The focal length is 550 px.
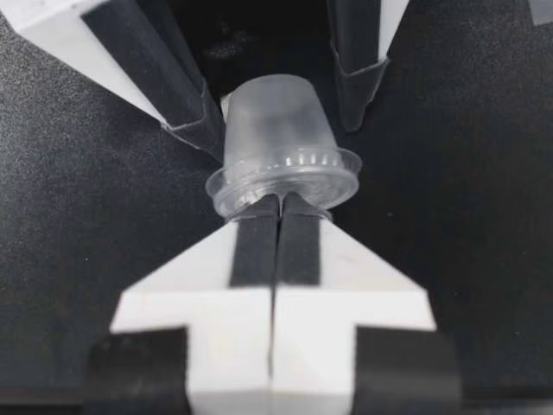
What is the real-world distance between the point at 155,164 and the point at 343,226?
0.071m

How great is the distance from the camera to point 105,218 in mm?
204

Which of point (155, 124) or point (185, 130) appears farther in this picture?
point (155, 124)

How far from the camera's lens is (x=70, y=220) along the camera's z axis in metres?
0.205

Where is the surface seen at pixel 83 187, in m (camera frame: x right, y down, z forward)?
(-0.071, -0.011, 0.204)

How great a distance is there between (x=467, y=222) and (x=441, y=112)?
38 millimetres

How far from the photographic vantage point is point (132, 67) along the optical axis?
134 mm

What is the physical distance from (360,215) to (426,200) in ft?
0.075

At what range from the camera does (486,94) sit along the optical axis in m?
0.184

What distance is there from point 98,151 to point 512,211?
14.7 centimetres

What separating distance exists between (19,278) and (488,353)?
0.173m

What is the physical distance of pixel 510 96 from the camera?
0.600 feet

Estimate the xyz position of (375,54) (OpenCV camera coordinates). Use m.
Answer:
(0.027, -0.043, 0.147)

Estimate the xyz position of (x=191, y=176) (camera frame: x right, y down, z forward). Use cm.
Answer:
(-3.0, -1.4, 19.8)

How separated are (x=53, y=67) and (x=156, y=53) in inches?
3.45

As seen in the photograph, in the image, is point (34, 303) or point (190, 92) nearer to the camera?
point (190, 92)

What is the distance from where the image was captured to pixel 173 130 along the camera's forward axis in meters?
0.162

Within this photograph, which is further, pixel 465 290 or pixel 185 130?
pixel 465 290

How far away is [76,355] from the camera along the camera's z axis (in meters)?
0.208

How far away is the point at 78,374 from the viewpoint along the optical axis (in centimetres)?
20.8

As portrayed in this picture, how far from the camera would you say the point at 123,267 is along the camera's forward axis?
0.204m
